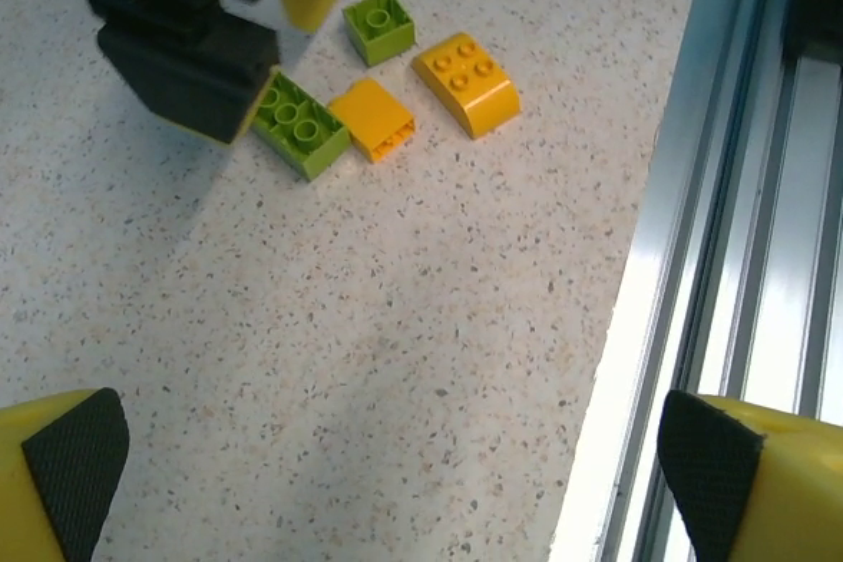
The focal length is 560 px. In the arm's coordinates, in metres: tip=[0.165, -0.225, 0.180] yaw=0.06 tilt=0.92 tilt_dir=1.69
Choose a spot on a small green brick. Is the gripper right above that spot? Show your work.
Small green brick: pixel (379, 25)
Spot straight below the gripper: (423, 462)
Gap right in the picture ~ -0.021 m
Gap up in the picture ~ 0.239 m
Picture right, in the arm's axes = (cos(yaw), sin(yaw)) = (cos(0.06), sin(0.06)) = (0.998, 0.060)
Picture up, in the arm's axes = (-sin(yaw), cos(yaw)) = (-0.060, 0.998)
Move = gap right * picture right + gap up * picture up = -0.021 * (0.998, 0.060) + 0.239 * (-0.060, 0.998) = (-0.035, 0.237) m
New position = tip + move = (0.165, -0.225) + (-0.035, 0.237) = (0.130, 0.012) m
Distance to move = sqrt((-0.035)**2 + 0.237**2) = 0.240 m
Lined up (within 0.02 m)? 0.240 >= 0.02, so no
